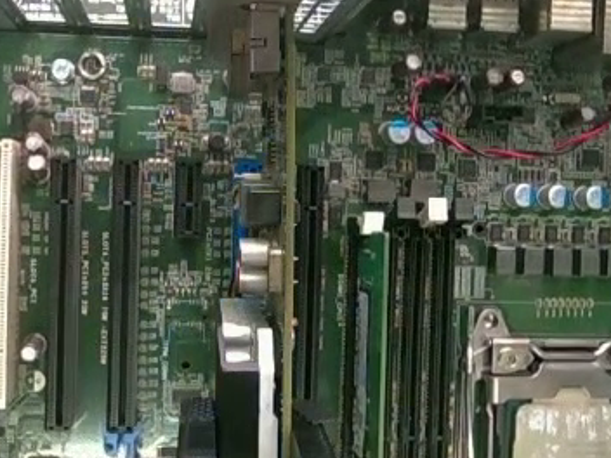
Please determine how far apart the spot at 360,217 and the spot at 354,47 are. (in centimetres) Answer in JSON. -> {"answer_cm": 6.1}
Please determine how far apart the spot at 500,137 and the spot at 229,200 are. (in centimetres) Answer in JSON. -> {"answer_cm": 9.9}
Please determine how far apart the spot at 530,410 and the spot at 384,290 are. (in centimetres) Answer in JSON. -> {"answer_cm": 7.9}
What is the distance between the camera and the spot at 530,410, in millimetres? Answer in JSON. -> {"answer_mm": 250}
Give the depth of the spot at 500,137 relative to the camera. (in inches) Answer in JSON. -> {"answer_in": 9.9}
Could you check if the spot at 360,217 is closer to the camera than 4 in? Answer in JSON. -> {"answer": false}
